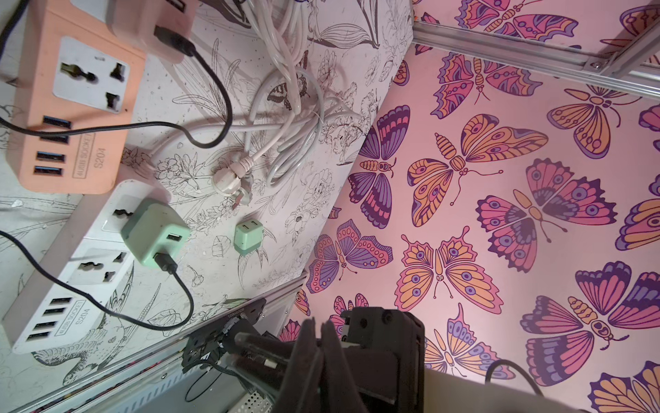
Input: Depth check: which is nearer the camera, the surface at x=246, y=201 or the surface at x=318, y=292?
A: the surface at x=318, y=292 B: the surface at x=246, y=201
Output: B: the surface at x=246, y=201
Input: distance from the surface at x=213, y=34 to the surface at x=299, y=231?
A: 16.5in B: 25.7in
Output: A: 16.5in
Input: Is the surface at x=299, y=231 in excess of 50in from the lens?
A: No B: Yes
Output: A: No
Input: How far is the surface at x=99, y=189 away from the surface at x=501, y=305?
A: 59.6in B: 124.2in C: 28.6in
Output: C: 28.6in
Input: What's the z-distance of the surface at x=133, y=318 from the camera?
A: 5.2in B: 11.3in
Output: B: 11.3in
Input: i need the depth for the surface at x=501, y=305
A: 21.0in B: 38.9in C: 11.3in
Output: A: 21.0in
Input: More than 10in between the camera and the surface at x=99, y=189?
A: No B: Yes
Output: A: No
